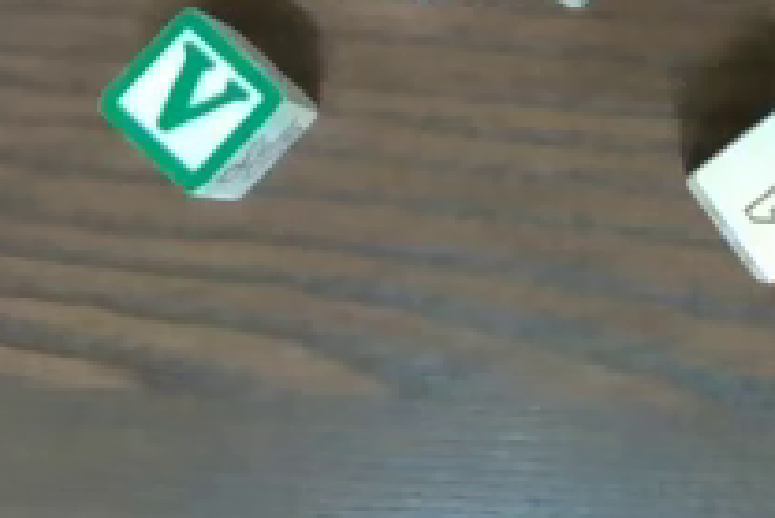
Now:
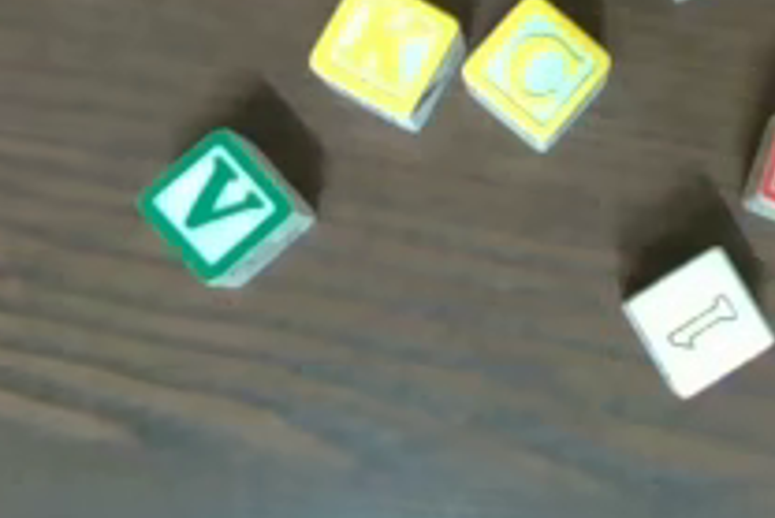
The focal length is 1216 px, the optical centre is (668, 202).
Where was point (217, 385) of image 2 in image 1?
[225, 316]
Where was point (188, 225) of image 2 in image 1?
[162, 127]
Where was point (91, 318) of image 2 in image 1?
[73, 250]
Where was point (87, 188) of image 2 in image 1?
[52, 100]
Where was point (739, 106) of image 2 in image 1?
out of view
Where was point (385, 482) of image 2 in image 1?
[429, 412]
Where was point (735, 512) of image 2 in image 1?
out of view
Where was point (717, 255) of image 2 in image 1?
out of view
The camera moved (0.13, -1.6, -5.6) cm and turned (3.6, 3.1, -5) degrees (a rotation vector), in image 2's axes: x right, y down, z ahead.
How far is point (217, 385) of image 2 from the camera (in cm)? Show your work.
Match in image 1: (225, 316)
Lens distortion: small
Without the rotation = (225, 316) rotated by (-3.6, -3.1, 5) degrees = (134, 354)
Shift in x = 134 - 217 = -83 px
Pixels from centre = 134 - 668 = -534 px
Depth = (focal length · move right - pixels from centre · move ahead) / shift = (1216 · 0.13 - (-534) · (-5.6)) / (-83) = (158.08 - 2990.4) / (-83) = -2832.32 / (-83) = 34.1 cm
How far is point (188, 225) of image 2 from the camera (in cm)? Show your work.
Match in image 1: (162, 127)
Lens distortion: small
Without the rotation = (162, 127) rotated by (-3.6, -3.1, 5) degrees = (90, 155)
Shift in x = 90 - 188 = -98 px
Pixels from centre = 90 - 668 = -578 px
Depth = (focal length · move right - pixels from centre · move ahead) / shift = (1216 · 0.13 - (-578) · (-5.6)) / (-98) = (158.08 - 3236.8) / (-98) = -3078.72 / (-98) = 31.4 cm
